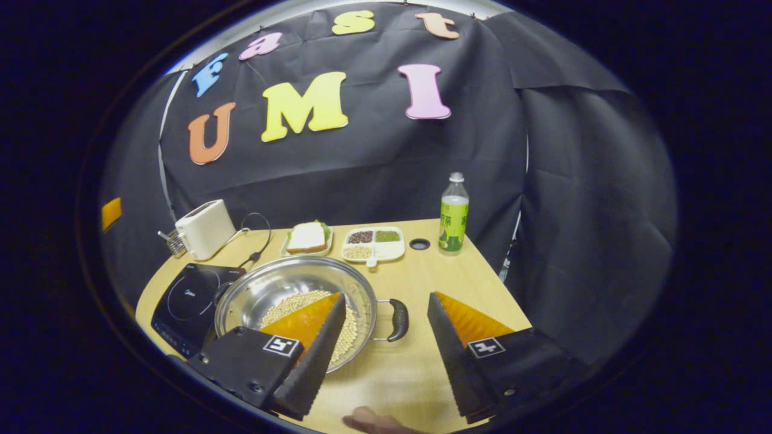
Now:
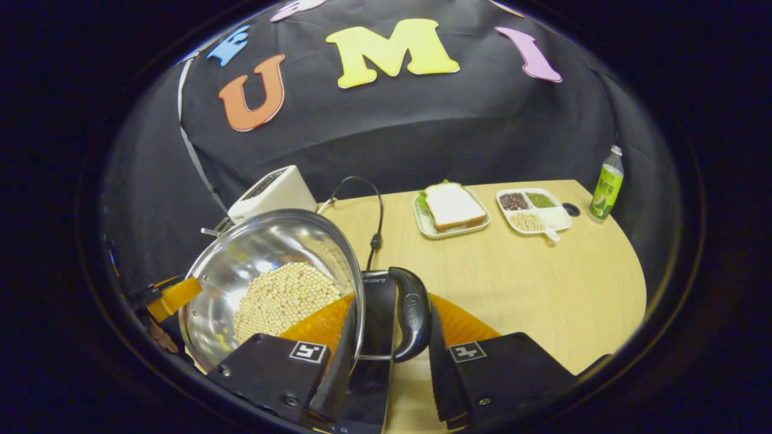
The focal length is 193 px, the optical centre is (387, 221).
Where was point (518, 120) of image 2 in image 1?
[398, 166]
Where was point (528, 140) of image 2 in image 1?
[408, 184]
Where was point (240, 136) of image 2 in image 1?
[196, 167]
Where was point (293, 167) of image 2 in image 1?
[220, 201]
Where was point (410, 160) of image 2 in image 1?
[302, 203]
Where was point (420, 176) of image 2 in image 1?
[310, 216]
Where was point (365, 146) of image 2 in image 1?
[272, 190]
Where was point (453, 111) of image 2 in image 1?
[337, 163]
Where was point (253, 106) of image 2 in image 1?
[207, 145]
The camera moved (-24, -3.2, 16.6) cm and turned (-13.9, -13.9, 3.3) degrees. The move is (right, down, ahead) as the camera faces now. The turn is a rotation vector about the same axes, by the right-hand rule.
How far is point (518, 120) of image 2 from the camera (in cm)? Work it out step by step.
Match in image 1: (398, 166)
Lens distortion: too large to triangulate
Depth by eye: about 42.9 cm
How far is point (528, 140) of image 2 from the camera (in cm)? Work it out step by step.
Match in image 1: (408, 184)
Lens distortion: too large to triangulate
Depth by eye: about 46.7 cm
